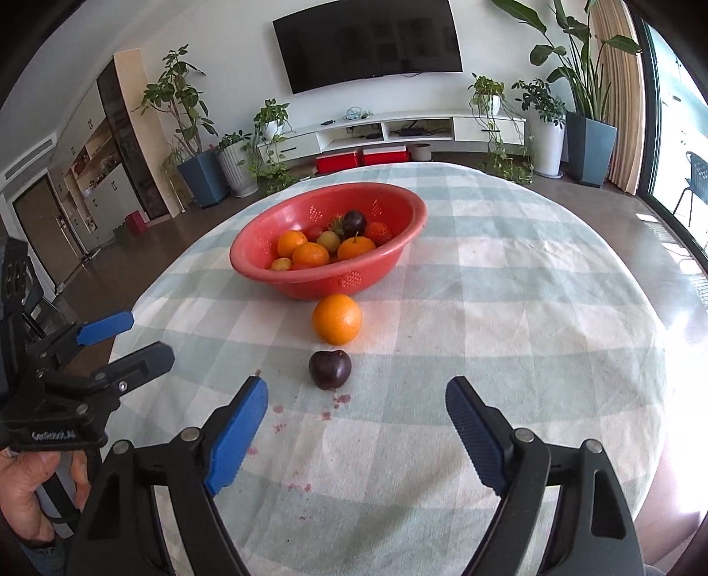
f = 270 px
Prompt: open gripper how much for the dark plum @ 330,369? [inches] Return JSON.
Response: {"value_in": 1.2}

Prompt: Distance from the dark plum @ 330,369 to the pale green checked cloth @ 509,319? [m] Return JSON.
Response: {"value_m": 0.146}

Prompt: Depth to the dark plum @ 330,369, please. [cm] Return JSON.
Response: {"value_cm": 17.6}

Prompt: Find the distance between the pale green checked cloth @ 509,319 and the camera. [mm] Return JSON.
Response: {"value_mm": 195}

